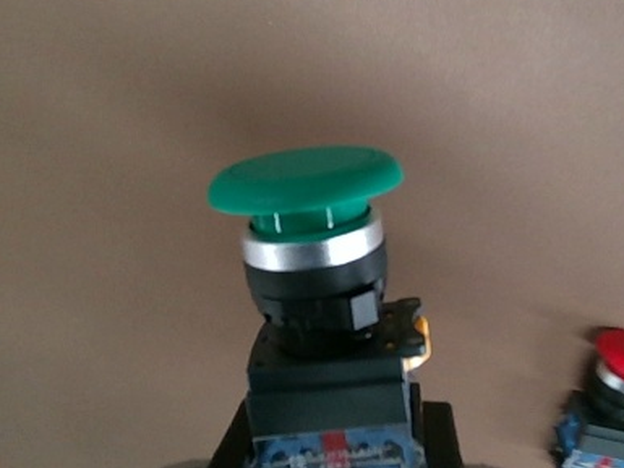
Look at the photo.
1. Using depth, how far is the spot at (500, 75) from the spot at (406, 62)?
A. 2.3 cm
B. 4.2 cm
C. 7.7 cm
B
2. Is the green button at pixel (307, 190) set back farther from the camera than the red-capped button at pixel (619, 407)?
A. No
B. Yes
A
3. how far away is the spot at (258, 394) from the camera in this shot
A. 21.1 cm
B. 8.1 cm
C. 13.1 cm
C
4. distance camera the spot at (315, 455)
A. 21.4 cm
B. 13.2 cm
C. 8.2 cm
B
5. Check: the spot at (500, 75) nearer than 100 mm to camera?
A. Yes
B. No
B
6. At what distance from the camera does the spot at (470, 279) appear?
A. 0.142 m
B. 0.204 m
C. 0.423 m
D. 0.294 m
D
